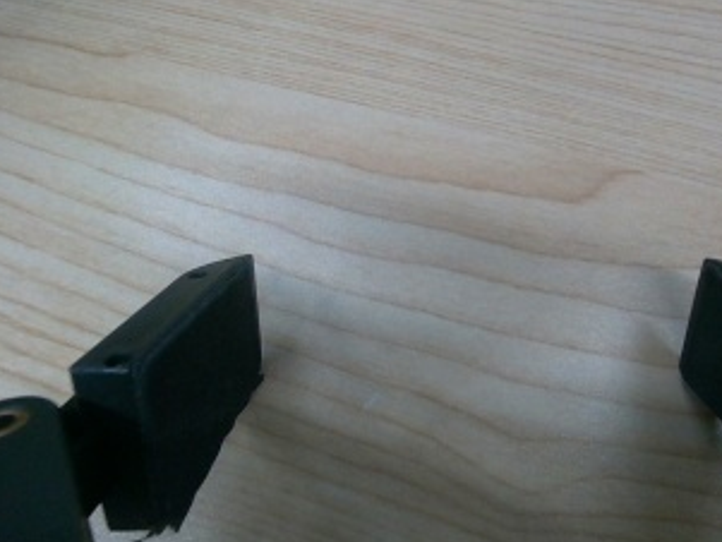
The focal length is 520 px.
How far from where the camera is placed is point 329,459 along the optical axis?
0.094 m

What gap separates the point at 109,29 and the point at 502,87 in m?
0.111

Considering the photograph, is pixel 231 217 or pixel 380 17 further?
pixel 380 17

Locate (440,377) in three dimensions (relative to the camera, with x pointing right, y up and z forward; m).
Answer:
(0.015, -0.020, 0.098)

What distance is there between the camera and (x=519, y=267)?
0.350 feet

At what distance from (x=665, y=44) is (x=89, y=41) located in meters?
0.159

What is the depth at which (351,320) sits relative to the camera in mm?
106

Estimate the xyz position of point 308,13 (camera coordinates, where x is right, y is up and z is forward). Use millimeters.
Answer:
(-15, 74, 150)

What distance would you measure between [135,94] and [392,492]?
0.117 metres

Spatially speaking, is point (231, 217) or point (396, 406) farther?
point (231, 217)

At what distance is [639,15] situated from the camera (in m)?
0.137

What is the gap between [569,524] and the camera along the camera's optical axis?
0.277 feet

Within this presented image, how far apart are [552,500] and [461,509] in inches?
0.62

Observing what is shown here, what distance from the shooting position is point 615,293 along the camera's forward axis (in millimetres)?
102

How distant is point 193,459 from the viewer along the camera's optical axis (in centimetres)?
7.2

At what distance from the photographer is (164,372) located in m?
0.065

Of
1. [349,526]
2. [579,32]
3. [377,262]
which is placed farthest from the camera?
[579,32]

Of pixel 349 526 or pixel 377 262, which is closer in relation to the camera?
pixel 349 526

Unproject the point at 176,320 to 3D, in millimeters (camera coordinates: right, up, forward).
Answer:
(-23, -6, 70)

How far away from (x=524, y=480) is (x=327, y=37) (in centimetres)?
12.2

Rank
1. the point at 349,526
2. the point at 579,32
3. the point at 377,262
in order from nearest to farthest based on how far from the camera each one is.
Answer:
the point at 349,526, the point at 377,262, the point at 579,32

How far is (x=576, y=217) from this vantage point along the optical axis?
0.111 meters

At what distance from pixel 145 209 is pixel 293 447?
0.212 ft
